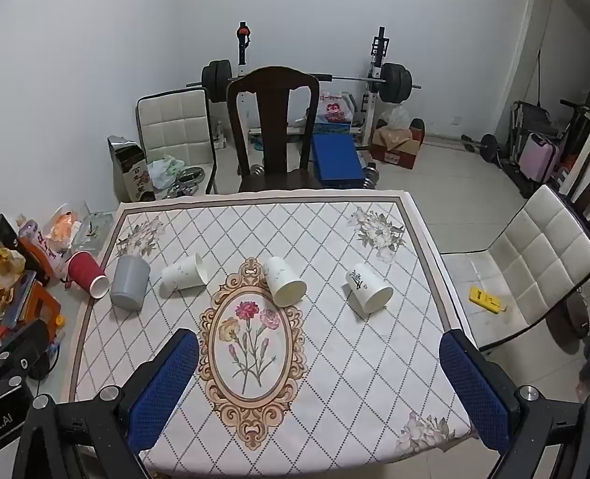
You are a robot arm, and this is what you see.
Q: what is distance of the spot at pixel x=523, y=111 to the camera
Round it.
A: 2.0 m
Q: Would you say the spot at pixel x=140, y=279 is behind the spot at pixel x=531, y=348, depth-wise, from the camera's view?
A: no
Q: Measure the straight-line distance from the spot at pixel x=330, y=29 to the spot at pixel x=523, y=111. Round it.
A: 2.0 m
